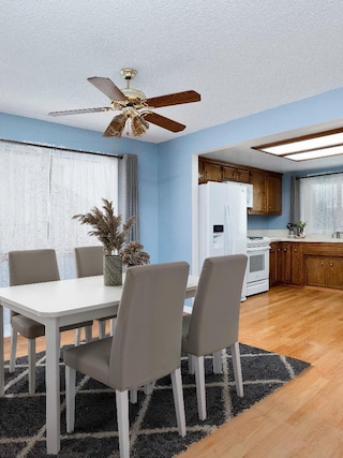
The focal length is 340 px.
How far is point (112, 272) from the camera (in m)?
2.46
